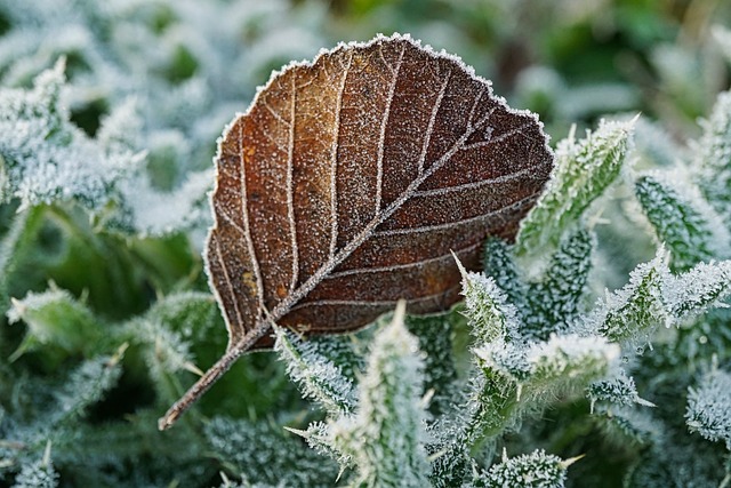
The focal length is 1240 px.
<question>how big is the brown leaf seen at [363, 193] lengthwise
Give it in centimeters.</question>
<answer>7.0 cm.</answer>
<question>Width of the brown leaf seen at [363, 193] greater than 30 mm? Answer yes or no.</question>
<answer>Yes.</answer>
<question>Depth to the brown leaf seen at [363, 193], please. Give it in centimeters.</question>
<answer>18.5 cm.</answer>
